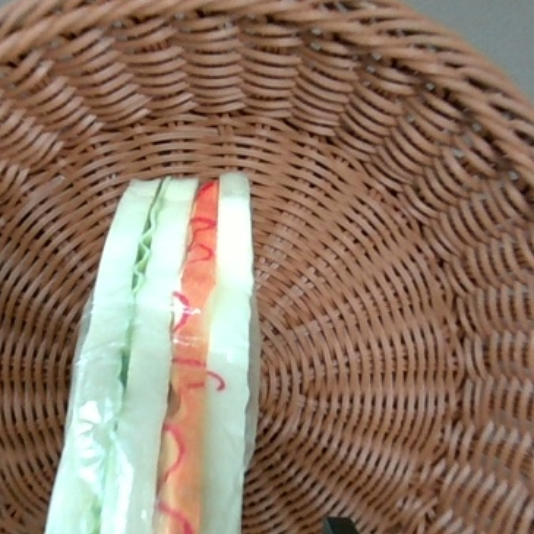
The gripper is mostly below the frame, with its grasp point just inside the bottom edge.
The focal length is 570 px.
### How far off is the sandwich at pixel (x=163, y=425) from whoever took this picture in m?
0.153

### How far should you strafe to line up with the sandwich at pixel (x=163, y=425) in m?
0.002 right

